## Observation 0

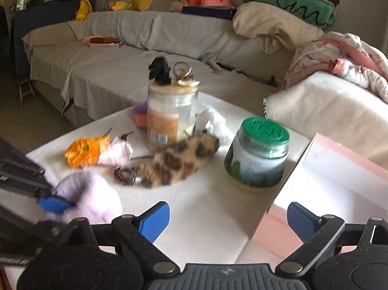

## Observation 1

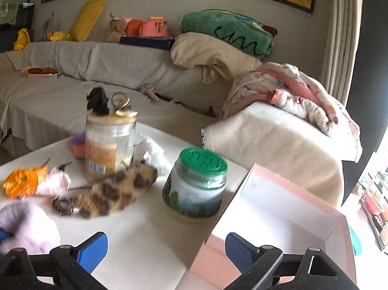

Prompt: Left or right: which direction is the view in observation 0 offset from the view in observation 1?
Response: Left

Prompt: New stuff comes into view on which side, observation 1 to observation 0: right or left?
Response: Left

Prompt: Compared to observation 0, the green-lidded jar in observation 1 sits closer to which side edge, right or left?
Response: Left

